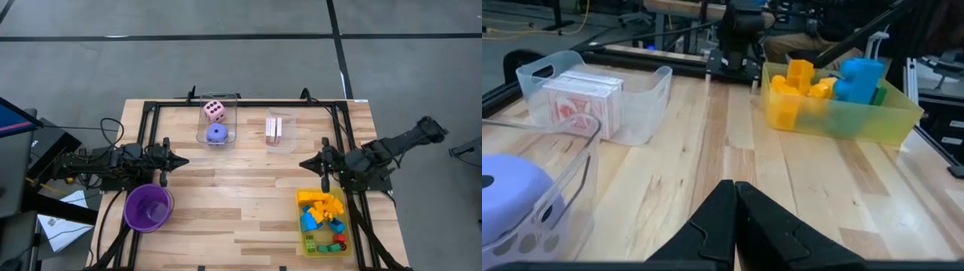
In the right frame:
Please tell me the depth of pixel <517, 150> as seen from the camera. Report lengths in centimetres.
approximately 40.4 centimetres
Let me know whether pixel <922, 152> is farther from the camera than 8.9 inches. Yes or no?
yes
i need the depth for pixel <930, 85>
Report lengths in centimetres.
approximately 330.1 centimetres
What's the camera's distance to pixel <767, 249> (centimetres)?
approximately 6.6 centimetres
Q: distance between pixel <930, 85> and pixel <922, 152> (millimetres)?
approximately 3278 millimetres
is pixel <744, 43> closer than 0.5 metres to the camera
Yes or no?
no
